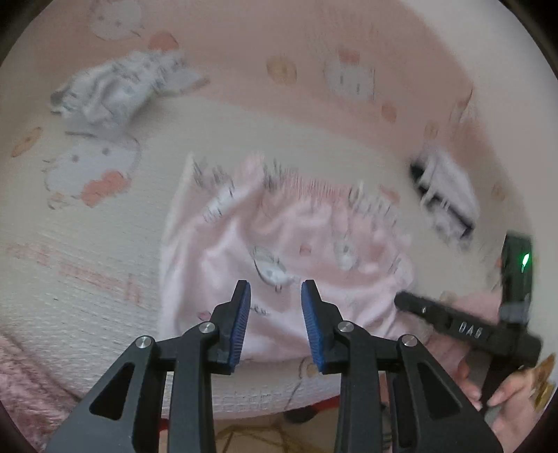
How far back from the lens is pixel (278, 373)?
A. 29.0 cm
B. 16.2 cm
B. 16.2 cm
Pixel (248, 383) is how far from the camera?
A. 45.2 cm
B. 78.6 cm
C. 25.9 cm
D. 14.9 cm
D. 14.9 cm
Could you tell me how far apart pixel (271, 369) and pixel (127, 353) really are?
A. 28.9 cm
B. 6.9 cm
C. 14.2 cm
C. 14.2 cm
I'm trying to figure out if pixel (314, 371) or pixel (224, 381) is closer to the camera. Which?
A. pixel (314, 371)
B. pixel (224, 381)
B. pixel (224, 381)
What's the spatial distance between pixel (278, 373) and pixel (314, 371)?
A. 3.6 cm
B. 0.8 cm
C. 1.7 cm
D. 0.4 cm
A. 3.6 cm
